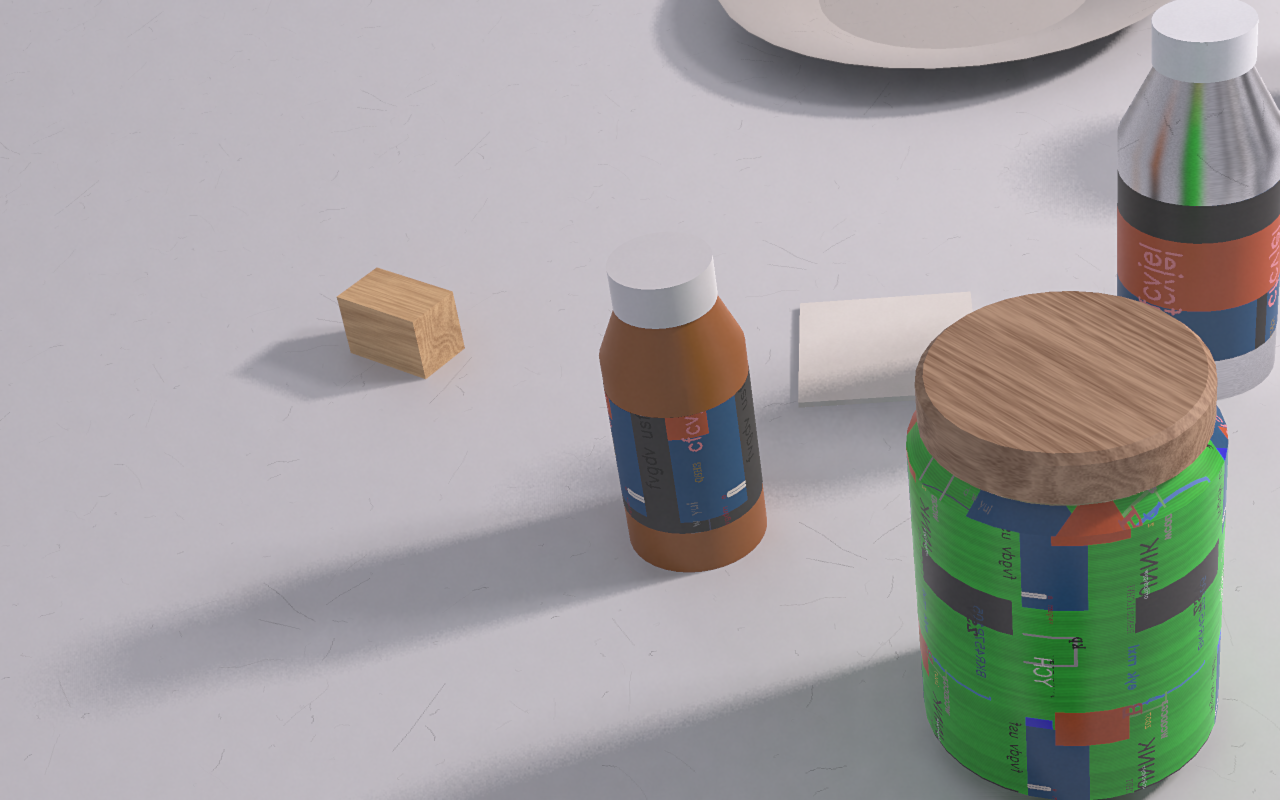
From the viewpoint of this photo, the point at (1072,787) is 0.525 metres away.
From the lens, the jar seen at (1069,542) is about 0.479 metres away.
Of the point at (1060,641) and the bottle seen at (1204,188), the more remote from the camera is the bottle seen at (1204,188).
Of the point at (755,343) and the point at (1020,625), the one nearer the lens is the point at (1020,625).
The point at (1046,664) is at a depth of 0.503 metres.
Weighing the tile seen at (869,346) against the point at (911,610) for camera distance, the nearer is the point at (911,610).
